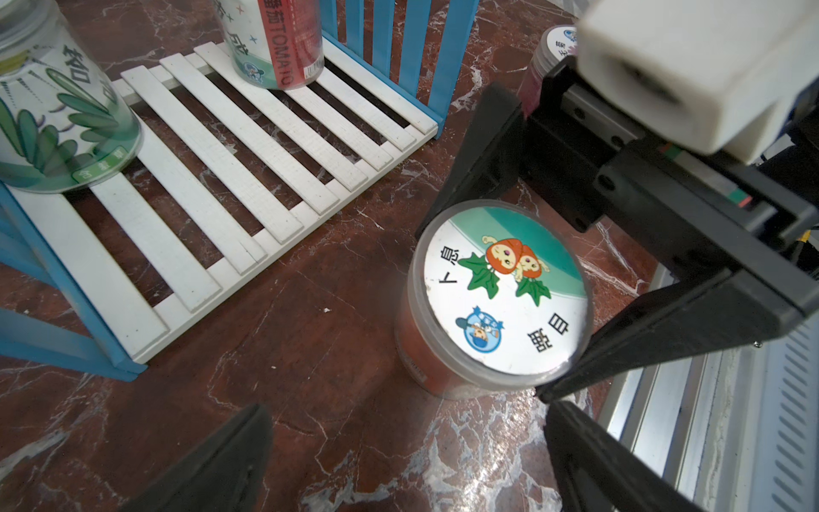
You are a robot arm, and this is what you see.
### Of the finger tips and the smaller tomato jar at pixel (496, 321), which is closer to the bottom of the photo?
the finger tips

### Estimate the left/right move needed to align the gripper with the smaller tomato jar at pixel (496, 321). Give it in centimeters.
right 3.7

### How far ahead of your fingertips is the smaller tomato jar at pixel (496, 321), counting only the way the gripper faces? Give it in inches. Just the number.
1.2

